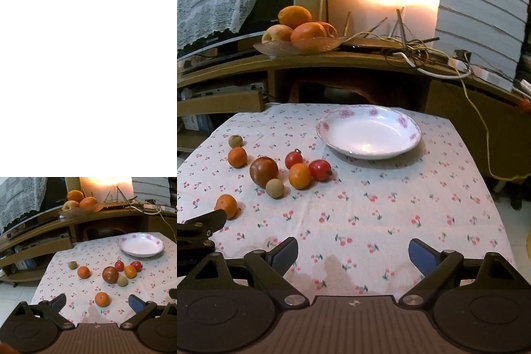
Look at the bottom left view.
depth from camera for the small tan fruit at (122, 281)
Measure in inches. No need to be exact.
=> 9 inches
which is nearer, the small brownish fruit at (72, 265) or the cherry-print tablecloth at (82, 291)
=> the cherry-print tablecloth
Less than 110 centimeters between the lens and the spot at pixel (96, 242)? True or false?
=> true
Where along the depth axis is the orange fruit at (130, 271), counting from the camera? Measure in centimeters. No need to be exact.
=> 24 centimeters
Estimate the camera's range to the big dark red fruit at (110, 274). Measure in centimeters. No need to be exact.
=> 24 centimeters
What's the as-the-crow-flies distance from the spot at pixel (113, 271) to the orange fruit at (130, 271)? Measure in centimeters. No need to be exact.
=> 4 centimeters
